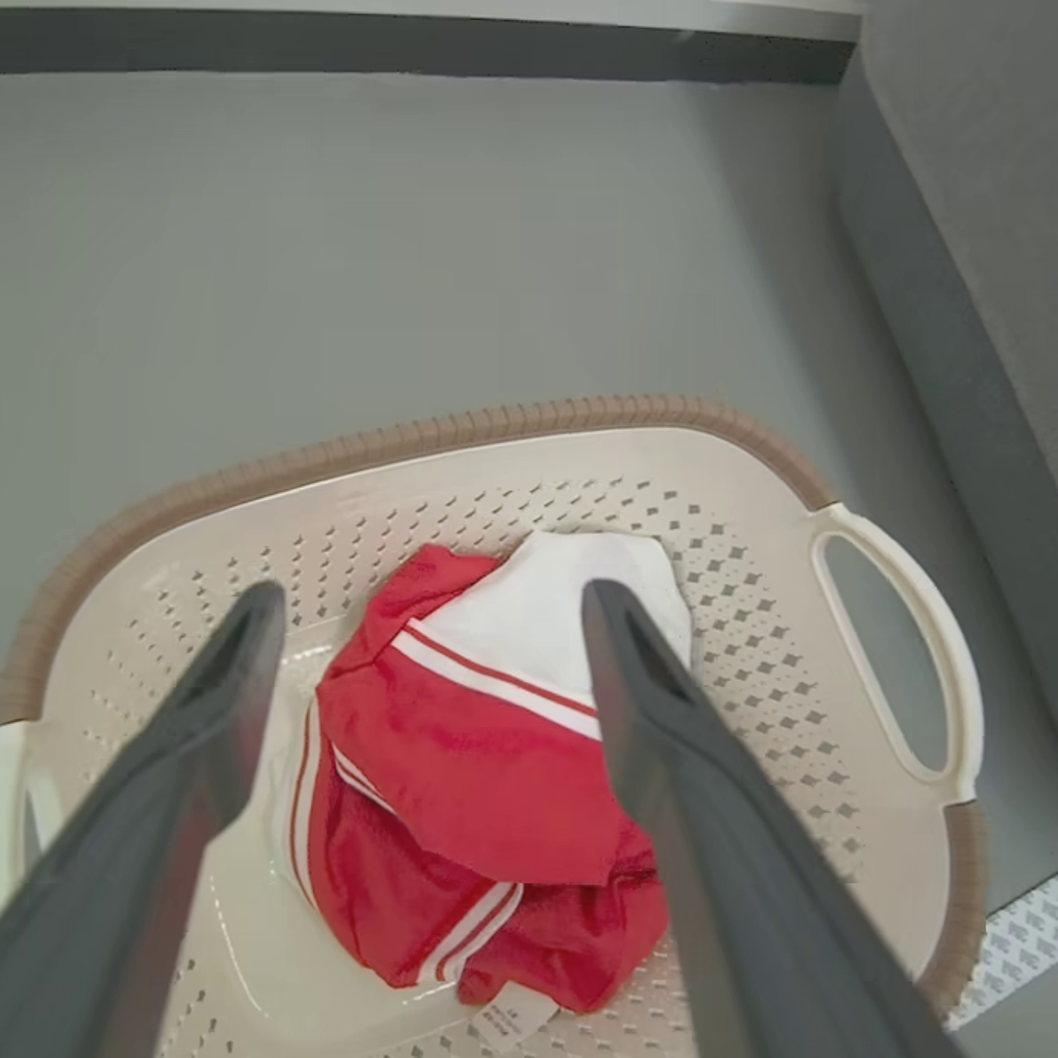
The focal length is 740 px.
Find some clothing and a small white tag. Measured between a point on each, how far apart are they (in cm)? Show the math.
Clothing: at (473, 856), depth ≈ 28.8 cm
Small white tag: at (520, 1009), depth ≈ 30.5 cm
Offset across the image ≈ 7.5 cm
Depth offset = 30.5 - 28.8 = 1.7 cm
Total distance = sqrt(offset across the image^2 + depth offset^2) = sqrt(7.5^2 + 1.7^2) = 7.7 cm
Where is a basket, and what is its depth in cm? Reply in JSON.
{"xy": [289, 1029], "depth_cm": 30.3}
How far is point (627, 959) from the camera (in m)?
0.306
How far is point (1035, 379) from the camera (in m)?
0.386
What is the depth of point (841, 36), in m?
0.540
